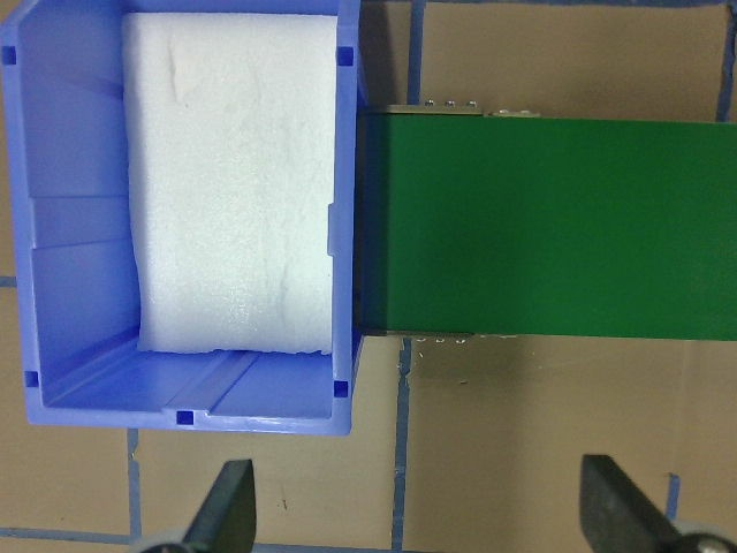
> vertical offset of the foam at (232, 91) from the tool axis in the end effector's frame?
It's 170 millimetres up in the gripper's frame.
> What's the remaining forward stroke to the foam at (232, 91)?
Around 254 millimetres to go.
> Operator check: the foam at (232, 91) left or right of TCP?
My answer: left.
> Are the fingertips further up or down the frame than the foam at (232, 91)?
The fingertips are further down in the frame.
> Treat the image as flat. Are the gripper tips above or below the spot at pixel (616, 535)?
The gripper tips appear above the spot at pixel (616, 535) in the image.
